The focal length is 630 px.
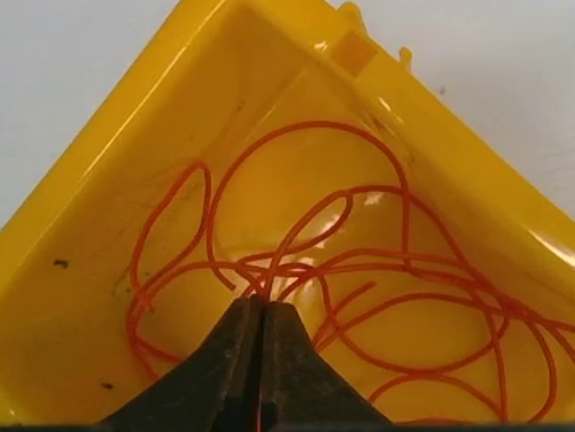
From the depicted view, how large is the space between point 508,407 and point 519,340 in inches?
0.83

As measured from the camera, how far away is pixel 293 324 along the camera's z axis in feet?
0.404

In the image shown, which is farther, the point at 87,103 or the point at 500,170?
the point at 87,103

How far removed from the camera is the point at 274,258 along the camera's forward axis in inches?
7.84

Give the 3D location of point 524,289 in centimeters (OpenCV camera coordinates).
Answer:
(7.0, 2.2, 18.6)

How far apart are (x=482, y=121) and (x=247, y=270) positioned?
3.39 inches

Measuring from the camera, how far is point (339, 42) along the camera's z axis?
0.124 meters

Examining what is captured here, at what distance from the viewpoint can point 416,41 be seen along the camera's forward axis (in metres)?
0.195

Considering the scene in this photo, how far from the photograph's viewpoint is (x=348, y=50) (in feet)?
0.406

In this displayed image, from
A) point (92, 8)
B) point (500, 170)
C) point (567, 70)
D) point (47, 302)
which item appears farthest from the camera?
point (92, 8)

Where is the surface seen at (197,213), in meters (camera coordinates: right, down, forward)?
(-0.029, -0.001, 0.203)

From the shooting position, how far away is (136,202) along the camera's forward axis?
17.4 centimetres

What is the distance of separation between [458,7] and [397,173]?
53mm

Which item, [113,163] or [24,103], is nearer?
[113,163]

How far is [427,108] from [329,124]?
76 mm

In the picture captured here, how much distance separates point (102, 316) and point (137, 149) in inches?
2.78

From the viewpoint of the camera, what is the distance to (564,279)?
0.117m

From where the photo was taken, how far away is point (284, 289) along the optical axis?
202mm

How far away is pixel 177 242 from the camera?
8.01 inches

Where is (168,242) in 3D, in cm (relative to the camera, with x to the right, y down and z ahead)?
(-3.8, 0.9, 20.3)

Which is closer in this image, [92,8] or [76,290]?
[76,290]

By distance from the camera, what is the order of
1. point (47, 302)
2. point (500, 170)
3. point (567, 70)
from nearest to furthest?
1. point (500, 170)
2. point (47, 302)
3. point (567, 70)

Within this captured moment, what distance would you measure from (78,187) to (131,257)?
65 mm
